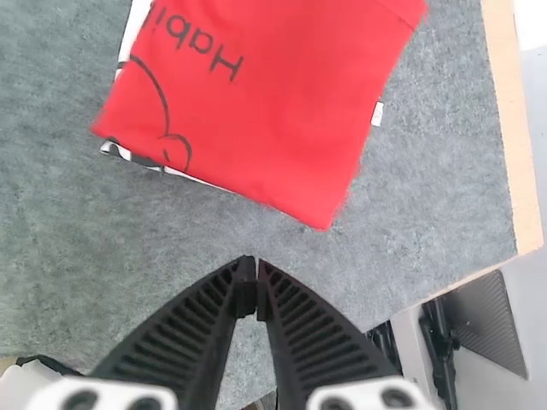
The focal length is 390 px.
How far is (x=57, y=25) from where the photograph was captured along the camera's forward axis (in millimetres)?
243

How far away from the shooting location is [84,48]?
248 mm

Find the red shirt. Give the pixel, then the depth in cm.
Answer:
(266, 95), 23.3 cm

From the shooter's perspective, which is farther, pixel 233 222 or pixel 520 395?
pixel 520 395

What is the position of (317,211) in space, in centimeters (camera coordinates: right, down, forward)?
(2.7, 0.6, 22.3)

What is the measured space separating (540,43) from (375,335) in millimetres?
908

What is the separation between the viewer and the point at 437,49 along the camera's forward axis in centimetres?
33.6

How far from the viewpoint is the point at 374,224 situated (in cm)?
33.1

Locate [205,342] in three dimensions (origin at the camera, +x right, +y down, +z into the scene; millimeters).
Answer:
(-16, 34, 94)

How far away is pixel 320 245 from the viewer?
316mm

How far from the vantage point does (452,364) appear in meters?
1.056

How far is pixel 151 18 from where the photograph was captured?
22.1 centimetres

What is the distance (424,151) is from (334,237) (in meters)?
0.112

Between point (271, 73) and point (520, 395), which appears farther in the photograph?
point (520, 395)

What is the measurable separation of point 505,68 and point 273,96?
263 millimetres

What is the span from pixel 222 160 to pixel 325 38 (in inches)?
3.83

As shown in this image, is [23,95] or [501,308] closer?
[23,95]

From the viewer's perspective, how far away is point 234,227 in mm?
291

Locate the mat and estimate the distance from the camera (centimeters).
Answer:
[102, 239], 26.3 centimeters
